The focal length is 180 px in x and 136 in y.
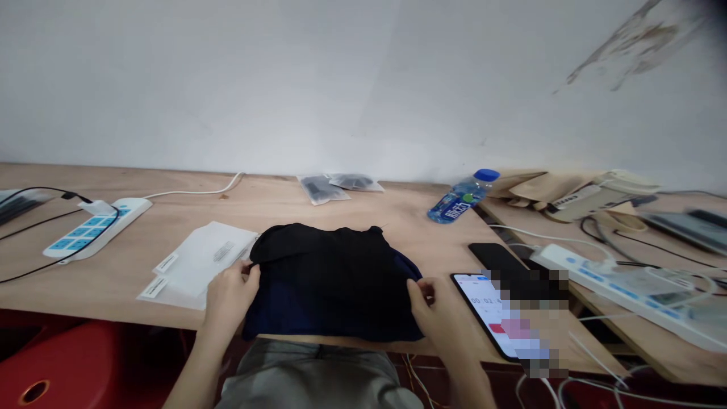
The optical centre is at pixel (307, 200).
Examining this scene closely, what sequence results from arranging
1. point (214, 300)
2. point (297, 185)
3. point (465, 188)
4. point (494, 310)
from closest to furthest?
point (214, 300) → point (494, 310) → point (465, 188) → point (297, 185)

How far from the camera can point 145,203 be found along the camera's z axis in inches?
21.20

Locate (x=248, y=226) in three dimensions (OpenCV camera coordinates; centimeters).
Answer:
(-15.7, 9.0, 48.1)

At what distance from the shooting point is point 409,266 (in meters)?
0.375

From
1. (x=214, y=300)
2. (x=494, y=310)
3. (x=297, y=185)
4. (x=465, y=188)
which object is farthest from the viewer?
(x=297, y=185)

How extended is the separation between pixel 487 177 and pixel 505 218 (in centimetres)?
26.5

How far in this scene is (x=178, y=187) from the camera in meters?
0.616

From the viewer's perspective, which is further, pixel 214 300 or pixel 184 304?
pixel 184 304

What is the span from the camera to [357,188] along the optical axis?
601 millimetres

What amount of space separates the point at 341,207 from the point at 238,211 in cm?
30.5

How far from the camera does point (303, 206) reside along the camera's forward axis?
54.9 centimetres

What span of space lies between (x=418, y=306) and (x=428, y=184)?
583mm

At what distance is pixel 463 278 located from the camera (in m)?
0.370

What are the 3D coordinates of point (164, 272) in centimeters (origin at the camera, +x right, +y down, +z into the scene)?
(-30.3, 20.3, 38.5)

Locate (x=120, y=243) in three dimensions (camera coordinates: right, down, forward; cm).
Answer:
(-47.0, 14.1, 45.5)

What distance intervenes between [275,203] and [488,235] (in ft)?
1.946

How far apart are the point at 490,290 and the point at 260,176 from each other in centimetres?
72.5

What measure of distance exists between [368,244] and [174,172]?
768mm

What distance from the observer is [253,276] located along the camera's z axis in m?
0.315

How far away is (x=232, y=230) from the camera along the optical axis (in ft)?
1.484

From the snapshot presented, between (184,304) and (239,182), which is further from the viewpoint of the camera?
(239,182)

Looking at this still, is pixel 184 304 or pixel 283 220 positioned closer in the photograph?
pixel 184 304

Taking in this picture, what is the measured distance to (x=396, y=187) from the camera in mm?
655
